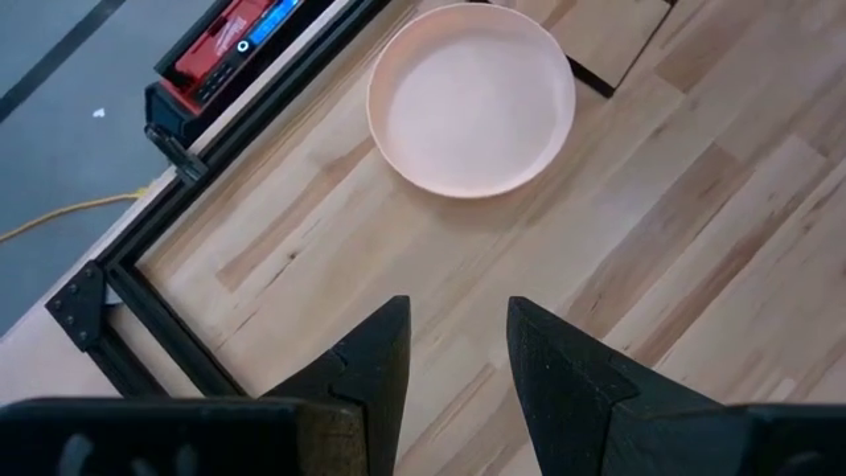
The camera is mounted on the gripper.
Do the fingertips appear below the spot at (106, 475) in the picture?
No

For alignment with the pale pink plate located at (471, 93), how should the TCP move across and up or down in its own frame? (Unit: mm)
Right: 32 mm, up: 49 mm

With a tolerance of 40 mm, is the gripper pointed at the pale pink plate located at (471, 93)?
No

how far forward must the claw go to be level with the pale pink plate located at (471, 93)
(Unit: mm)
Approx. 332 mm

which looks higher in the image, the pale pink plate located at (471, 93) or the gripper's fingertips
The pale pink plate located at (471, 93)

